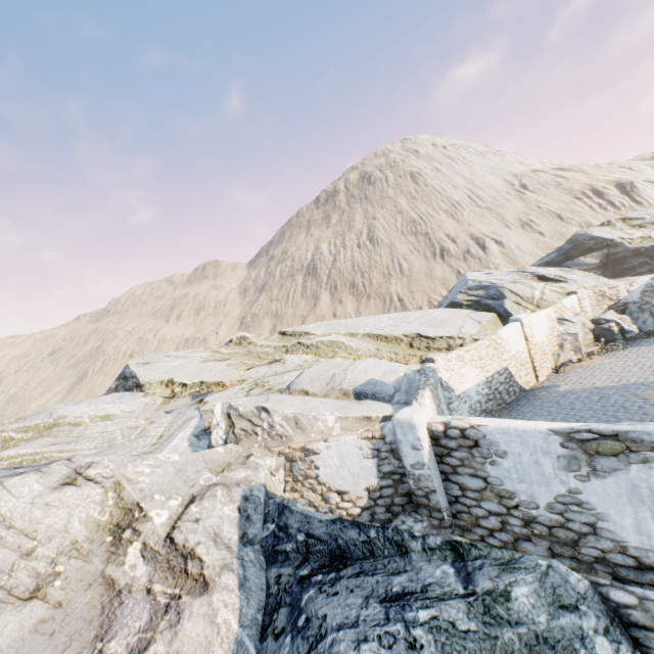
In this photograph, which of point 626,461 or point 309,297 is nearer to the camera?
point 626,461

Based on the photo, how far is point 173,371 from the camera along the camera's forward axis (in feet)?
50.8

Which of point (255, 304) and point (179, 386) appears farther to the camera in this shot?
point (255, 304)

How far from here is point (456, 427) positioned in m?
6.31

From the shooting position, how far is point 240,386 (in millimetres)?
13828

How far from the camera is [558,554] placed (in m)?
5.54

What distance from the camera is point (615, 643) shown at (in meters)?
4.20

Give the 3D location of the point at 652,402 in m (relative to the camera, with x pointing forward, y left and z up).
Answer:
(10.84, -10.79, -2.49)

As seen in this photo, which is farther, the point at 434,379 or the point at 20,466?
the point at 434,379

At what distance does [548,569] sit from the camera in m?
4.63

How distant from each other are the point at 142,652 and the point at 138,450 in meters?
6.50

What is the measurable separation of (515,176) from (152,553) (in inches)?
3237

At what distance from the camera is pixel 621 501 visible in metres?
4.81

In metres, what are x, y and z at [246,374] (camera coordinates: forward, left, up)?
(14.76, 3.62, -2.14)

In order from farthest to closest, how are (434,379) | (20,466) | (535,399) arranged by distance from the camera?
(535,399), (434,379), (20,466)

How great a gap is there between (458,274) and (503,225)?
49.4 feet

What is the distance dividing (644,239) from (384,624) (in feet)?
122

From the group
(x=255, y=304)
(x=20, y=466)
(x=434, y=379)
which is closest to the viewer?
(x=20, y=466)

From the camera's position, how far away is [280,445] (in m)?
8.16

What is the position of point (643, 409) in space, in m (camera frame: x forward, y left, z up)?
(10.58, -10.23, -2.66)

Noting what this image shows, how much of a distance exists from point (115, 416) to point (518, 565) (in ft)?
43.3

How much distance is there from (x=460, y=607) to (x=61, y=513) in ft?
20.2

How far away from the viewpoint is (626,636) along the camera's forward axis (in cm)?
429
